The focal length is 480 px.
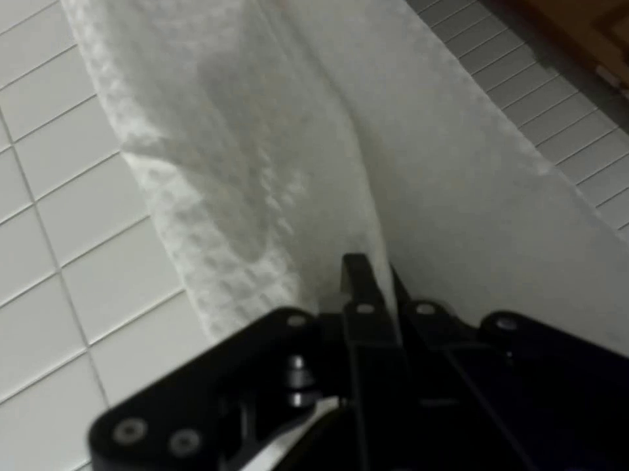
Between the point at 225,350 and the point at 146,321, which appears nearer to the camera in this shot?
the point at 225,350

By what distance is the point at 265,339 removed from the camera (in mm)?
109

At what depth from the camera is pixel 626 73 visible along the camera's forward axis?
1.288 m

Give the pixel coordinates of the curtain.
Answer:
(472, 216)

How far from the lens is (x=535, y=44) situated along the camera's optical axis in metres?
1.501

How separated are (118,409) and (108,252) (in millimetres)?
344

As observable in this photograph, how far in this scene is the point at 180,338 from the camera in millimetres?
366

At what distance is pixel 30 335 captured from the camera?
0.387 metres

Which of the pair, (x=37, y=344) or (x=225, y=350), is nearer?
(x=225, y=350)

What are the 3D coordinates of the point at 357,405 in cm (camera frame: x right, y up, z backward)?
(0.7, -3.0, -8.5)

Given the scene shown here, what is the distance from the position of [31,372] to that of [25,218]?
0.141 m

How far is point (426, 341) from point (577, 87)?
62.24 inches

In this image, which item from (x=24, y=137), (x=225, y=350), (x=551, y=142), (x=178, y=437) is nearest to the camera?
(x=178, y=437)

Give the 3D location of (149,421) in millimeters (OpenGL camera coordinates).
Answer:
(-29, -33, -83)

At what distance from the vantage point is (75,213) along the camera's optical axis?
0.416 m

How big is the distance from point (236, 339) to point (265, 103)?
13.3cm

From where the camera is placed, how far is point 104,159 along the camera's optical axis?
430mm

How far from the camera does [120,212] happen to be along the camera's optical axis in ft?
1.341
